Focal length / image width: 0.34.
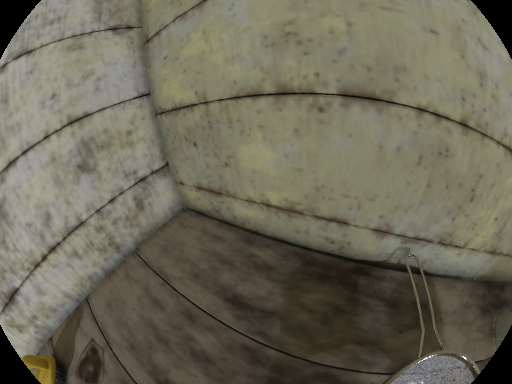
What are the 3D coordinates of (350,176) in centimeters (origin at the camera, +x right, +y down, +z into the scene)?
(11.4, -1.9, 18.9)

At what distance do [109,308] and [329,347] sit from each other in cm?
35.7

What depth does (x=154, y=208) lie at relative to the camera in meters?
0.358

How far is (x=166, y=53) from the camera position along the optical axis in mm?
209

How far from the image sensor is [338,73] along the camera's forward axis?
135mm

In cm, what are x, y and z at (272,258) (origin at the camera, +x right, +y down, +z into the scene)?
(2.8, 11.1, 27.5)

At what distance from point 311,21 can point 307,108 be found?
0.342ft

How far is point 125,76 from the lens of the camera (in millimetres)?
217

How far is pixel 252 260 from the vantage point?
276mm

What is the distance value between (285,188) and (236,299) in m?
0.178

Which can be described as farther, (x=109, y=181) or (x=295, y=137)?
(x=109, y=181)

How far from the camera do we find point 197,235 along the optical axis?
33.7cm

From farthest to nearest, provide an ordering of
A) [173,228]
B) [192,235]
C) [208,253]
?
[173,228]
[192,235]
[208,253]

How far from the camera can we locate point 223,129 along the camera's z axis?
245mm

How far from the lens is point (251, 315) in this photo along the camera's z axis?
19.5 cm

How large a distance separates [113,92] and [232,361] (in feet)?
1.528

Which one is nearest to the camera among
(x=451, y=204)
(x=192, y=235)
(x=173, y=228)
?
(x=451, y=204)

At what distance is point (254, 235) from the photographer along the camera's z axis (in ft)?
1.065

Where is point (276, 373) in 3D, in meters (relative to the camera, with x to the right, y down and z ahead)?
(0.024, 0.211, 0.122)

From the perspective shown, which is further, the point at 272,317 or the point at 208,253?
the point at 208,253

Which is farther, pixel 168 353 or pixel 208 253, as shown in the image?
pixel 208 253

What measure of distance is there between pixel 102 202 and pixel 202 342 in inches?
11.74

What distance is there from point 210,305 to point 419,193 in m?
0.319
